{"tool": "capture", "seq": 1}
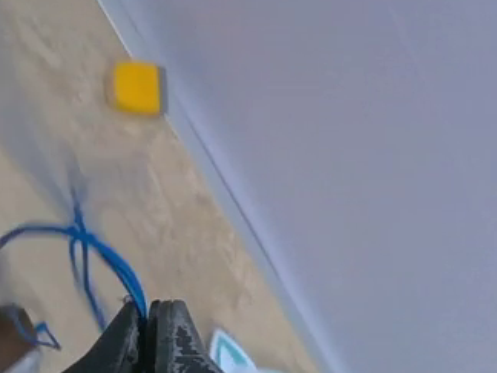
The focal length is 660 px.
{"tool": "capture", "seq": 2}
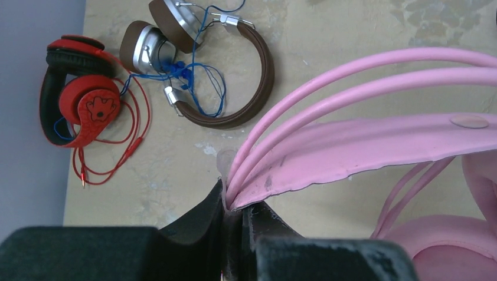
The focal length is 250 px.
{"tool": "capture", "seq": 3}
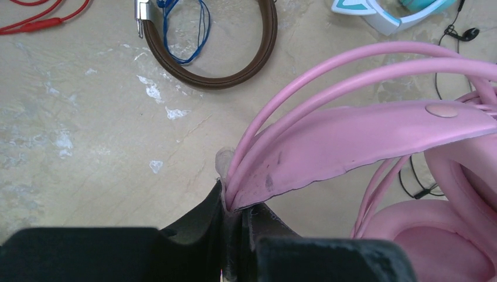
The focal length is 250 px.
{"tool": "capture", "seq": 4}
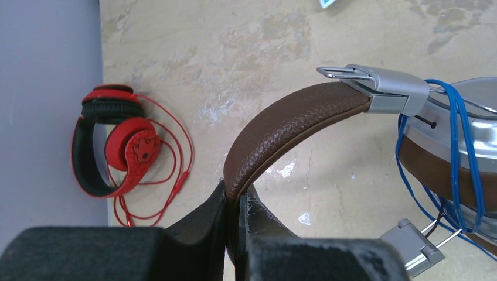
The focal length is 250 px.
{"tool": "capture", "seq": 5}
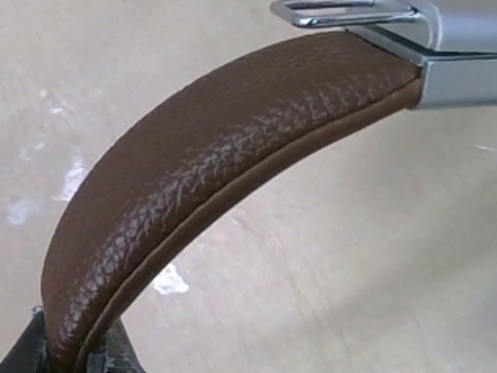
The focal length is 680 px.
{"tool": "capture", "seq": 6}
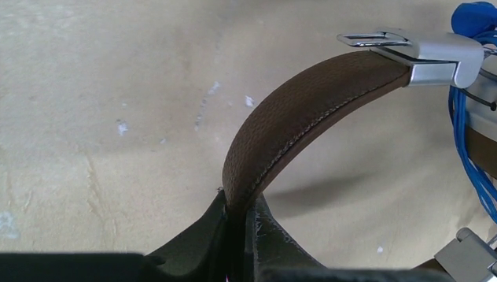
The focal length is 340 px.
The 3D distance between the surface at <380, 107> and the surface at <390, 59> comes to 11.5 cm.
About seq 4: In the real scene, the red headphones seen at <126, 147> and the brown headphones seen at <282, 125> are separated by 31.2 cm, point to point.
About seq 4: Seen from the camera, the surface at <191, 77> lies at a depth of 42.2 cm.
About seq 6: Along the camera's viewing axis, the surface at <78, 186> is 19.0 cm out.
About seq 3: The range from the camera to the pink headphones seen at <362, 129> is 9.7 cm.
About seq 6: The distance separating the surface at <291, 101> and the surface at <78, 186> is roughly 13.9 cm.
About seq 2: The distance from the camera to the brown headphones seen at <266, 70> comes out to 31.8 cm.
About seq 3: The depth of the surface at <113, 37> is 29.2 cm.
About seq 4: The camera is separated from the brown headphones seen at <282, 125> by 10.4 cm.
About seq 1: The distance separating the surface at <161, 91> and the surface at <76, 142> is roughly 9.2 cm.
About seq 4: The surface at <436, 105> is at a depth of 12.4 cm.
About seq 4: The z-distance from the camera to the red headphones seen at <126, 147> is 35.2 cm.
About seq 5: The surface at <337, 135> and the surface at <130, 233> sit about 3.5 cm from each other.
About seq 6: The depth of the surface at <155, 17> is 16.9 cm.
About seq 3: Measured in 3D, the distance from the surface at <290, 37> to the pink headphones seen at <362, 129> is 25.8 cm.
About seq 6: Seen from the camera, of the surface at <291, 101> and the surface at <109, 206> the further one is the surface at <109, 206>.
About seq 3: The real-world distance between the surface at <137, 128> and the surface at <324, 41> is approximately 26.3 cm.
